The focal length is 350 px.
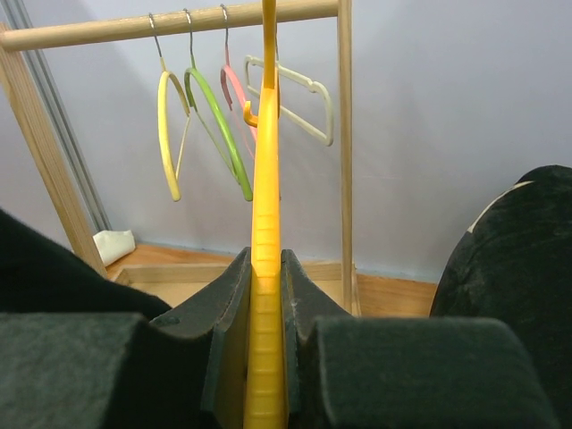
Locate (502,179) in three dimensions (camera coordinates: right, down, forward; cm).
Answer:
(41.7, -6.3, 65.5)

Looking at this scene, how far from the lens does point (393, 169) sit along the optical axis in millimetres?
715

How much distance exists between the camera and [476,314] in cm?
38.4

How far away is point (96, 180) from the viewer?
1.011 m

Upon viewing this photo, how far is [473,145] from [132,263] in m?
0.868

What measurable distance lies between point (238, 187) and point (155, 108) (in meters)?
0.270

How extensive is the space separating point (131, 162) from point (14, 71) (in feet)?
1.326

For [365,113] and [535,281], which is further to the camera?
[365,113]

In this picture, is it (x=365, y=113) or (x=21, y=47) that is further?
(x=365, y=113)

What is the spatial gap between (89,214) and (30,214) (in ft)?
0.569

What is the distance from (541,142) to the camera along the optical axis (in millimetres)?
605

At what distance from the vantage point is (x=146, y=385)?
0.039 meters

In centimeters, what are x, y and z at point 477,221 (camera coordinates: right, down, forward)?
(29.0, 1.3, 51.6)

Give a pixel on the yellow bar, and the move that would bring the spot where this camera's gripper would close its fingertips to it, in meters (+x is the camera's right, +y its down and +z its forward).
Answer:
(266, 179), offset (0.000, -0.033, -0.006)

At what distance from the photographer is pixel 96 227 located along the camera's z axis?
1067mm

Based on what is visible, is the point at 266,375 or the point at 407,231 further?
the point at 407,231

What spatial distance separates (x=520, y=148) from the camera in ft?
2.035

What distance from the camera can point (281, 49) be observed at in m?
0.673
